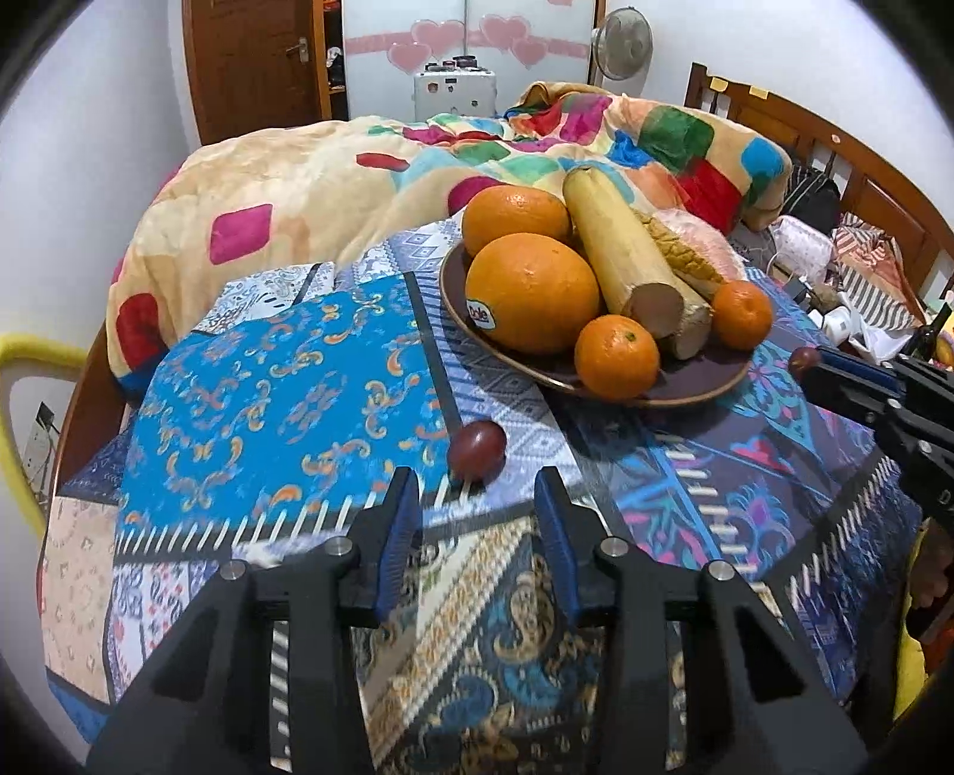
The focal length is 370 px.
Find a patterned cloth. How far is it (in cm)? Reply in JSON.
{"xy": [268, 381], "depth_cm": 17.2}
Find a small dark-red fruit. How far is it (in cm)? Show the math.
Location: (475, 450)
Opposite edges: (477, 420), (477, 480)
Span in the image = 480 - 420 = 60 px
True span ≈ 2.3 cm
Distance = focal length · true span / span in the image = 370 · 2.3 / 60 = 14.2 cm
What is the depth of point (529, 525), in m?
0.129
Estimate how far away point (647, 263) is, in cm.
13.3
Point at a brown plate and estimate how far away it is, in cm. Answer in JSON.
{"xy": [704, 381], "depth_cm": 15.2}
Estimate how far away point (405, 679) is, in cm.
9.0
